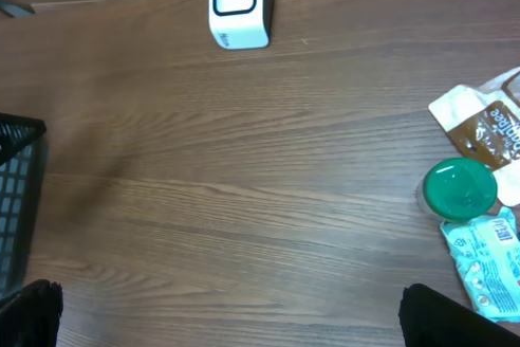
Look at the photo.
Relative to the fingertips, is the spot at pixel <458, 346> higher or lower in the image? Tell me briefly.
In the image, the spot at pixel <458, 346> appears lower than the fingertips.
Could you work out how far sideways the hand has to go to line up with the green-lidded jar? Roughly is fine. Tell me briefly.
Around 228mm to the right.
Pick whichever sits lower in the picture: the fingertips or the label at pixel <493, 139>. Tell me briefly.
In the picture, the fingertips appear lower than the label at pixel <493, 139>.
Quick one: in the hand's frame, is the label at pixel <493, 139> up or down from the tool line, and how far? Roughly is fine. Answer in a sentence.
Move 58mm down.
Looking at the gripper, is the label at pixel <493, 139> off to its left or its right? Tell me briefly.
Should be right.
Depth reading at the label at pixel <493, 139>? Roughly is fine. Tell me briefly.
About 404mm from the camera.
